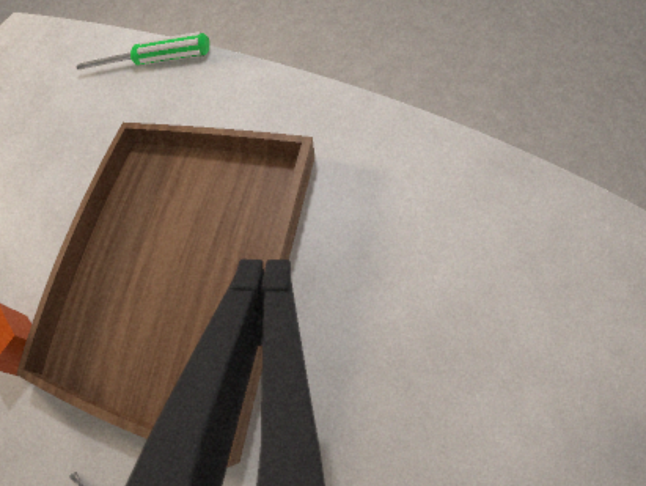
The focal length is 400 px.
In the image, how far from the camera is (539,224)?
0.222 metres

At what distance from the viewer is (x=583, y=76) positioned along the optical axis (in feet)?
4.436

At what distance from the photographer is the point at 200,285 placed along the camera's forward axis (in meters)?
0.217

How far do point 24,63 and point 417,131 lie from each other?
445 millimetres

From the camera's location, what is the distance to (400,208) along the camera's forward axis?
0.232m

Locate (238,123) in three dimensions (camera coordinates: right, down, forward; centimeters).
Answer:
(-6.0, -8.4, 26.9)

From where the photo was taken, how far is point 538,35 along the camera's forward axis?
1470 mm

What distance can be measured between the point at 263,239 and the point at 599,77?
5.961ft

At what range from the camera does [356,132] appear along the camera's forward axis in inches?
10.16

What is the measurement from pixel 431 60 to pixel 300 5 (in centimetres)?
68.9

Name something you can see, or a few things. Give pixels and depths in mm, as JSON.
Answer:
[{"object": "tray", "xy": [161, 265], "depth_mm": 224}, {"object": "screwdriver", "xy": [159, 51], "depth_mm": 292}, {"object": "block", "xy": [3, 338], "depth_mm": 179}]

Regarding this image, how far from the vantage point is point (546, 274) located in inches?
8.20

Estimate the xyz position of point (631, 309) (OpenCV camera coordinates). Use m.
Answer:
(0.189, 0.044, 0.193)

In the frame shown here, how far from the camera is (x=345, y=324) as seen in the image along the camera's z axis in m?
0.206

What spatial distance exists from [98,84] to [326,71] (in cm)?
123.0
